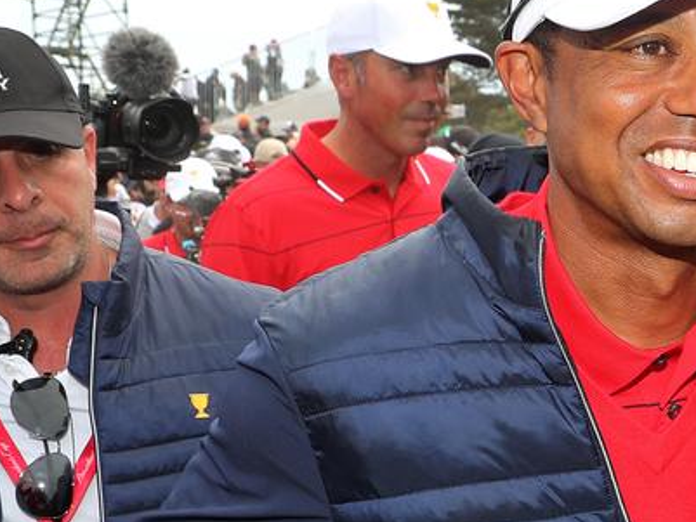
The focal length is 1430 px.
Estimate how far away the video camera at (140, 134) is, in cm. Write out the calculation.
Edges: (87, 118), (200, 118)
Real span: about 33.9 cm
Span in pixels = 200 - 87 = 113 px
Distance from the camera = focal length * real span / span in pixels = 1430 * 33.9 / 113 = 429.0 cm
